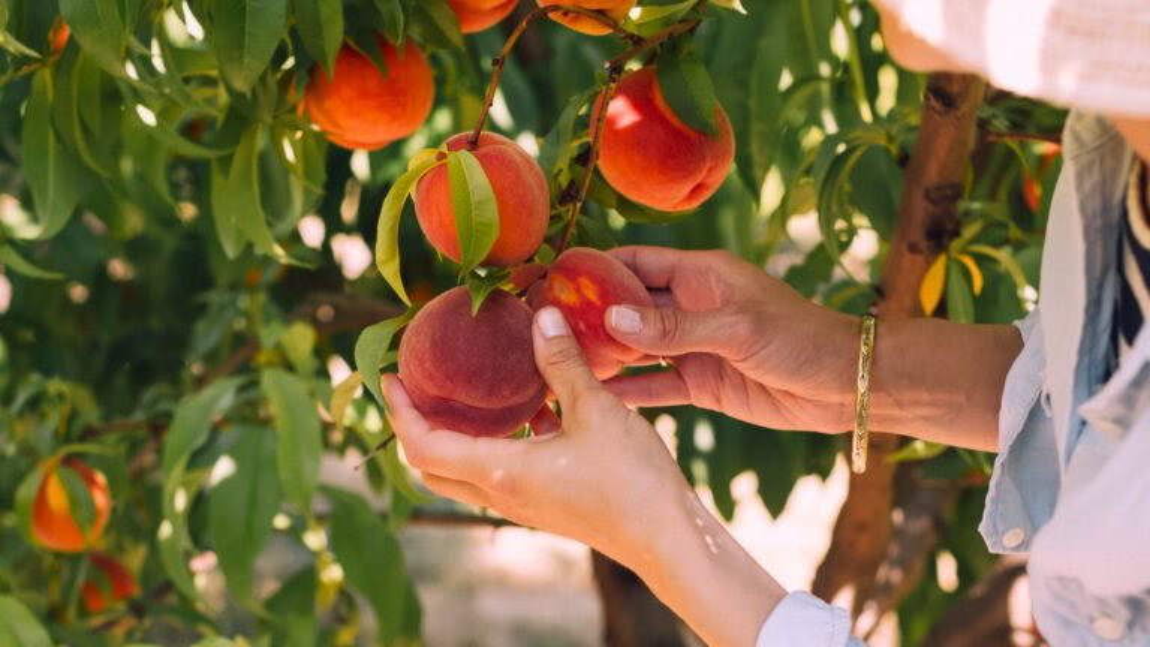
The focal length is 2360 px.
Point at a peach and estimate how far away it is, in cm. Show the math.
Location: (472, 364)
Opposite edges: (429, 303), (520, 427)
Span in the image = √((520 − 429)² + (427 − 303)²) = 154 px
Physical span ≈ 6.3 cm
Distance = focal length × physical span / span in the image = 2360 × 6.3 / 154 = 96.5 cm
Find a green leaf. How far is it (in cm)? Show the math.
Location: (243, 506)
Opposite edges: (234, 595), (252, 427)
Span in the image = √((252 − 234)² + (595 − 427)²) = 169 px
Physical span ≈ 8.7 cm
Distance = focal length × physical span / span in the image = 2360 × 8.7 / 169 = 121.5 cm
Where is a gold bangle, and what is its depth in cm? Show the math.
Location: (863, 396)
Opposite edges: (857, 472), (869, 315)
Span in the image = √((869 − 857)² + (472 − 315)²) = 157 px
Physical span ≈ 7.1 cm
Distance = focal length × physical span / span in the image = 2360 × 7.1 / 157 = 106.7 cm
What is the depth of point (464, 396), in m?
0.96
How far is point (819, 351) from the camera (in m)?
1.06
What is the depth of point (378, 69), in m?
1.07
